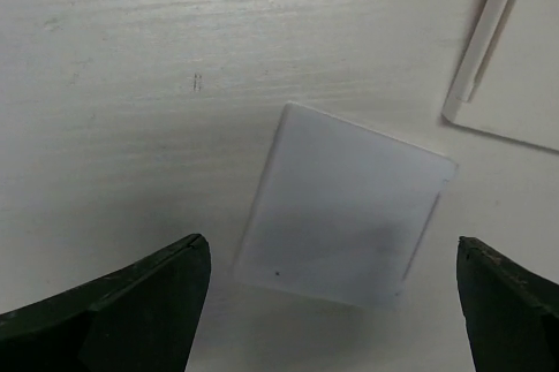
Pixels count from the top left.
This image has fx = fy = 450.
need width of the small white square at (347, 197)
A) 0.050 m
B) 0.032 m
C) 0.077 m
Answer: C)
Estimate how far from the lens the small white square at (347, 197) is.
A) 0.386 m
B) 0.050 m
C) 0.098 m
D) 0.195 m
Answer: D)
